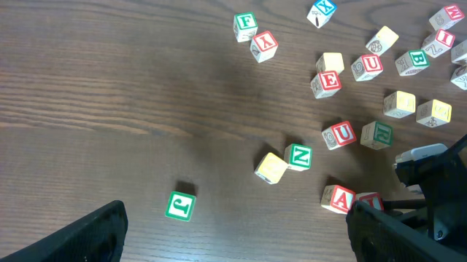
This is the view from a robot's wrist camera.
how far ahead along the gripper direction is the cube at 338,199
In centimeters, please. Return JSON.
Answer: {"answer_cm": 17}
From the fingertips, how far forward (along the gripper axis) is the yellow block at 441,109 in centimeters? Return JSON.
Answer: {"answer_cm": 26}
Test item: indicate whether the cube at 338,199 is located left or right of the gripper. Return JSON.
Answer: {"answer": "right"}
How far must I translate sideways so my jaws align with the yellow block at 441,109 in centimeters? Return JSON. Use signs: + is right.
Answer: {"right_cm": 31}
